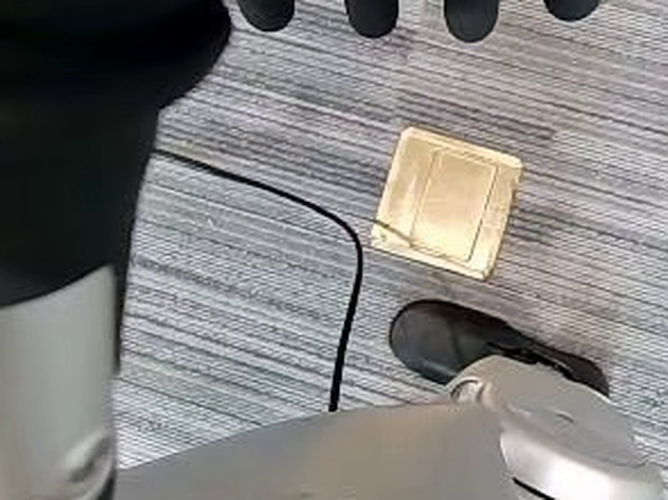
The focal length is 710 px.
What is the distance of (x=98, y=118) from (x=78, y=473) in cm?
4.1

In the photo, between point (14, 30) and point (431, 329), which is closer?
point (14, 30)

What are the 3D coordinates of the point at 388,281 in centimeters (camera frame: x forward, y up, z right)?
(61.3, -2.7, 4.8)

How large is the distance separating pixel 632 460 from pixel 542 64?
355 millimetres

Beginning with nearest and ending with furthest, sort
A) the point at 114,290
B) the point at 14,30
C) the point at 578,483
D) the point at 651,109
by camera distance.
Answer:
the point at 14,30, the point at 114,290, the point at 578,483, the point at 651,109

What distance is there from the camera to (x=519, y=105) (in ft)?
1.920

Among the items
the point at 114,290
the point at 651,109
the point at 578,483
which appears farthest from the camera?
the point at 651,109

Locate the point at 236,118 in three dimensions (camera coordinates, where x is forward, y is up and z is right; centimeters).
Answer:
(63.8, 11.7, -8.5)

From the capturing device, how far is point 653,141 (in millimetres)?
564

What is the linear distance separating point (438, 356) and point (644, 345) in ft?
0.565

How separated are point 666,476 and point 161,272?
0.465 metres

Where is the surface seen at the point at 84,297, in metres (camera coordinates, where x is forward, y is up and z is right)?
(0.067, -0.004, -0.022)

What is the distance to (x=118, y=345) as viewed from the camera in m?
0.078

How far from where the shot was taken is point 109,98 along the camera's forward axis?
5.5 centimetres

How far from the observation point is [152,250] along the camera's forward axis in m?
0.659

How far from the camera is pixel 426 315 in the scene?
0.594m

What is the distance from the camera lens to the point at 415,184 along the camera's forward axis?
1.960 feet

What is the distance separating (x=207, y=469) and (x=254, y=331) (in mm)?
492

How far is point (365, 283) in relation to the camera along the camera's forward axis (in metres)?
0.618

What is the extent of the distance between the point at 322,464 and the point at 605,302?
0.472 meters

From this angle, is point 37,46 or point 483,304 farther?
point 483,304

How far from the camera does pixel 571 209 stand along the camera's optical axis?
58.1cm

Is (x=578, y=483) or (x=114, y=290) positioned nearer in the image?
(x=114, y=290)
